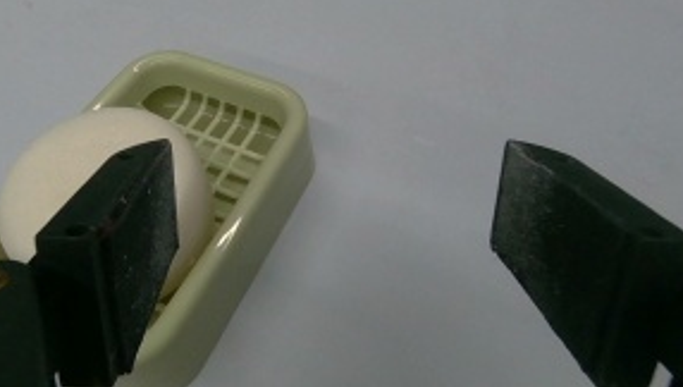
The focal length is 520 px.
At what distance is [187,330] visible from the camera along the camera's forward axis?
156mm

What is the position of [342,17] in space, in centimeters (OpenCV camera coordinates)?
(0.0, -9.4, 27.4)

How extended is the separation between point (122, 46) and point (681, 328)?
0.872ft

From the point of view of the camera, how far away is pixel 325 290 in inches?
7.57

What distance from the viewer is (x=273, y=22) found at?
27.2 cm

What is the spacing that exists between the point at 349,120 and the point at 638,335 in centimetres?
17.3

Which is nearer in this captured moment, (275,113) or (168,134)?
(168,134)

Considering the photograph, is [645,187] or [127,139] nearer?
[127,139]

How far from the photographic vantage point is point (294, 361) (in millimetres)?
179

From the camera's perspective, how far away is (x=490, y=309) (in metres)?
0.19

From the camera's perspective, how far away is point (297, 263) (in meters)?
0.20

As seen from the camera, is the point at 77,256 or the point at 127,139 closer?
the point at 77,256

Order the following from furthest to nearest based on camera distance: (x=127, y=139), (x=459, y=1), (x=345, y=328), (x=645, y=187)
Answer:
(x=459, y=1) → (x=645, y=187) → (x=345, y=328) → (x=127, y=139)

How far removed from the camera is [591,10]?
0.915 feet

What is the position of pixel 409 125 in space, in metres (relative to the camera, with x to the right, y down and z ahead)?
(0.030, -0.031, 0.235)

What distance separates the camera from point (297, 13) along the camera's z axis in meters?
0.28

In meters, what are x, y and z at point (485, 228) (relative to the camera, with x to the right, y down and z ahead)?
(0.055, 0.013, 0.208)

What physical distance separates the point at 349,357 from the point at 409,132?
3.98 inches

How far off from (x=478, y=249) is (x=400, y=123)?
6.7 cm

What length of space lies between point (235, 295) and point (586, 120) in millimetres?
170

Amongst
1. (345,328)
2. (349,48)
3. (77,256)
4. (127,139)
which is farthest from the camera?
(349,48)

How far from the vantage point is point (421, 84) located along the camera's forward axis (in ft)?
0.81

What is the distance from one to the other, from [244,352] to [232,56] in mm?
149
